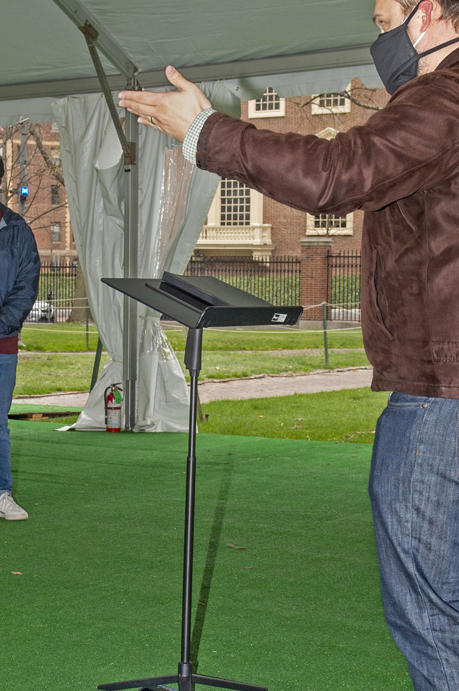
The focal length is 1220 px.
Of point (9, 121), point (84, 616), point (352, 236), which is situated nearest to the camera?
point (84, 616)

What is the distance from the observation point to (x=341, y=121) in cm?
3195

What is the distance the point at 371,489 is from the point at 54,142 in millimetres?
38185

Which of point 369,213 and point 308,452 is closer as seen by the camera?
point 369,213

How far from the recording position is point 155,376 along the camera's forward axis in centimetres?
1060

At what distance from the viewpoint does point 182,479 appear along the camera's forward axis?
792 centimetres

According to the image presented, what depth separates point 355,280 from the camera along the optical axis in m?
30.0

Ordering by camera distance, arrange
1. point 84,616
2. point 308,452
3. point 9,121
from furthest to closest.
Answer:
point 9,121 → point 308,452 → point 84,616

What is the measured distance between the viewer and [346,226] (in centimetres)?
3361

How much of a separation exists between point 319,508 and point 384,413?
4730 mm

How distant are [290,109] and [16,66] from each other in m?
24.1

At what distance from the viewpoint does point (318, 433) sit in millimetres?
11180

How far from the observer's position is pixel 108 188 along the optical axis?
10481mm

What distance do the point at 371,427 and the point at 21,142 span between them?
21.1 meters

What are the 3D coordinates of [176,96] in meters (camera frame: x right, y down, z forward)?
(-0.11, -0.49, 2.43)

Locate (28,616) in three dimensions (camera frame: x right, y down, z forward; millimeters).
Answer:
(-765, 1034, 4554)

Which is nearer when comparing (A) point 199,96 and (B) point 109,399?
(A) point 199,96

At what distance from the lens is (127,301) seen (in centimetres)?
1036

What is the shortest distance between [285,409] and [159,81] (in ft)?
14.8

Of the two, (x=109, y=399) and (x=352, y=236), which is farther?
(x=352, y=236)

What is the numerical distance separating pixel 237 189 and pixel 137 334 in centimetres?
2952

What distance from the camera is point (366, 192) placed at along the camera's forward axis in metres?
2.16

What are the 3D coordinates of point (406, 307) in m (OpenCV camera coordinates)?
(0.33, -0.07, 2.31)
